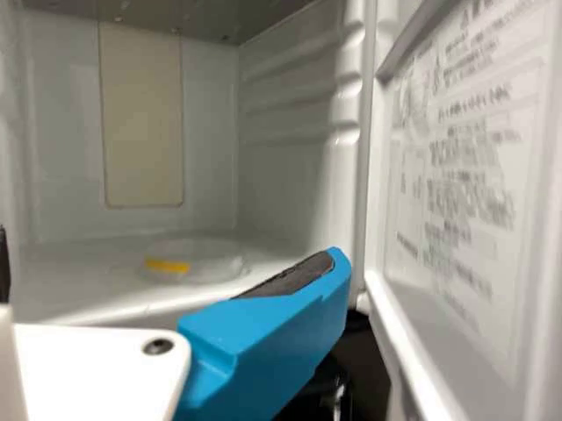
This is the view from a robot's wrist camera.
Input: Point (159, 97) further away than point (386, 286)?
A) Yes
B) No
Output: A
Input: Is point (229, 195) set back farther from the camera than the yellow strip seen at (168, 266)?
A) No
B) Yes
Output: B
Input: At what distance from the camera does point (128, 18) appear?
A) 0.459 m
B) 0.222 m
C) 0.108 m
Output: A
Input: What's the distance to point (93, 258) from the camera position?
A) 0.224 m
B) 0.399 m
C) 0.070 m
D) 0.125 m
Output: B
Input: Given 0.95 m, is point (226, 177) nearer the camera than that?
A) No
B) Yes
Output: B
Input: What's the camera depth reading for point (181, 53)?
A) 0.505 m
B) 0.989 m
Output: A
